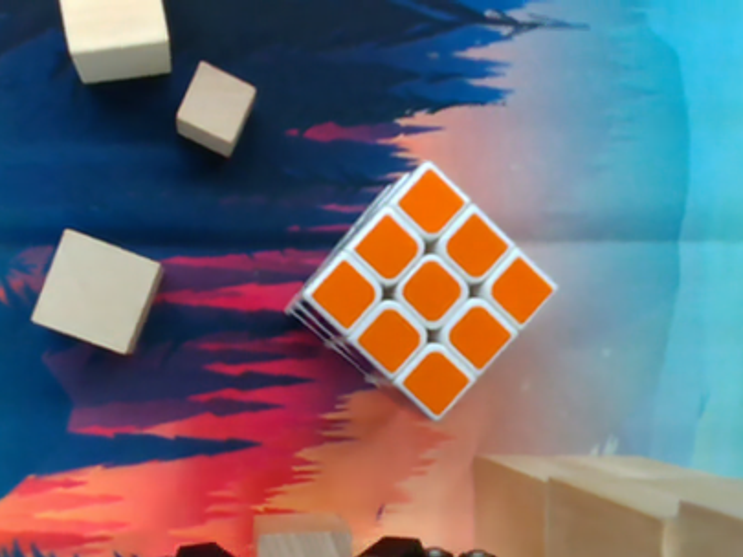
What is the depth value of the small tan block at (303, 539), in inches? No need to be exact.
About 10 in.
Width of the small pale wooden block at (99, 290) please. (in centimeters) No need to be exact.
3 cm
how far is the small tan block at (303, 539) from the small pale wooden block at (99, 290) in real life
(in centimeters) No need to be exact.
Just about 10 cm.
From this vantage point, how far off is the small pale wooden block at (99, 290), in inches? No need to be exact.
The small pale wooden block at (99, 290) sits about 10 in away.
